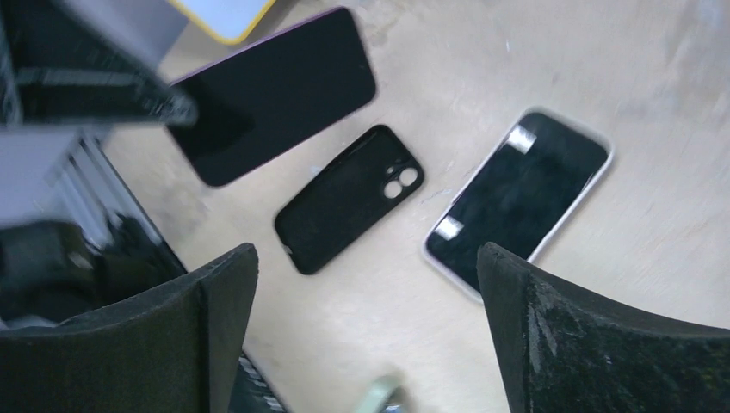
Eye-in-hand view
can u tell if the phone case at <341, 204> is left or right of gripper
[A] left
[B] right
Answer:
A
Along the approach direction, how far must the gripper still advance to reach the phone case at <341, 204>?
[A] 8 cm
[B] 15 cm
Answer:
B
